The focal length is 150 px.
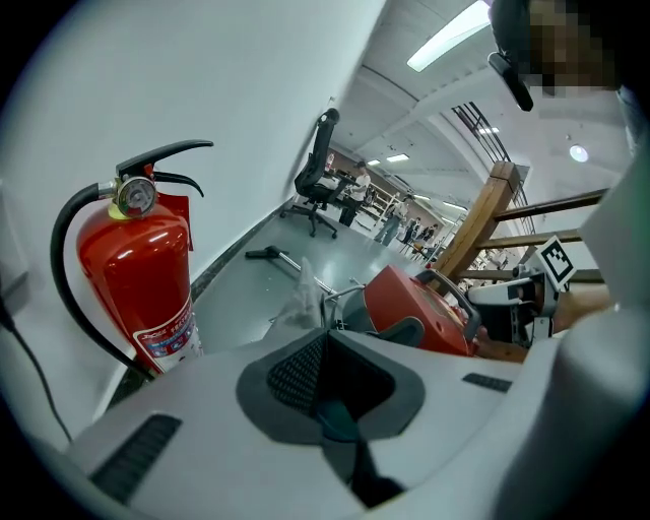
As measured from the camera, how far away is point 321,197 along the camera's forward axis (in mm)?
1372

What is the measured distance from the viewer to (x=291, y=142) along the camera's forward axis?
82.4 centimetres

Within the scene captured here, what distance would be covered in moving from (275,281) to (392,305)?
0.614m

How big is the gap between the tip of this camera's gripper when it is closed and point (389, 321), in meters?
0.101

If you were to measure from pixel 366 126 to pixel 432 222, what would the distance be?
4049 millimetres

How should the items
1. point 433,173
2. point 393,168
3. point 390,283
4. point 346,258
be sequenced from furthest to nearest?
point 393,168 → point 433,173 → point 346,258 → point 390,283

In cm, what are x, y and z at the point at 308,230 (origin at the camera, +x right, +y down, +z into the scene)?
(-16.1, -27.6, 154.5)

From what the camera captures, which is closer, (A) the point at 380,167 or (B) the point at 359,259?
(B) the point at 359,259

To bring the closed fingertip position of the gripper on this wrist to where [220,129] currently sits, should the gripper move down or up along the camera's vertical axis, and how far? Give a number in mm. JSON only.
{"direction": "up", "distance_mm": 335}

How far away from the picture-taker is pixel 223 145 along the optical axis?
0.928 feet

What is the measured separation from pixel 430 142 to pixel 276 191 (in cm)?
385.5

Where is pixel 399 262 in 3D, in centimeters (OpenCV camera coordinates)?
(125.3, 9.4, 237.6)

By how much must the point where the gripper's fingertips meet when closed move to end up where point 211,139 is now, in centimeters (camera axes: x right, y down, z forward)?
(-24.6, -30.3, 12.1)

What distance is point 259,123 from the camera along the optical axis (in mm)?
370

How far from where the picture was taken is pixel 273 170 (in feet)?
2.526

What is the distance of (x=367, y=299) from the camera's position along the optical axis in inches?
8.96

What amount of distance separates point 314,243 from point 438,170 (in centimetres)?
469.5

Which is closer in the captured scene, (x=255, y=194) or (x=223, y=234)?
(x=223, y=234)

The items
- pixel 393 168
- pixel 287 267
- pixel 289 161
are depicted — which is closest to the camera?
pixel 287 267

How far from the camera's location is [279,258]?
863 mm

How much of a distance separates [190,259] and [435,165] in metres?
5.316

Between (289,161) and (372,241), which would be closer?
(289,161)

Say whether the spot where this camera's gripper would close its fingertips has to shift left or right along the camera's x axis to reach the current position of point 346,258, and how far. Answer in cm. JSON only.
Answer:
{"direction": "right", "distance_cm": 20.4}

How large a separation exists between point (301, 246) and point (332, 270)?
0.310 m

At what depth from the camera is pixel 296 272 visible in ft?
2.736

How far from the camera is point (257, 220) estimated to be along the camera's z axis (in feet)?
3.016

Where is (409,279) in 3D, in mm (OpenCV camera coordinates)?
(139, 37, 227)
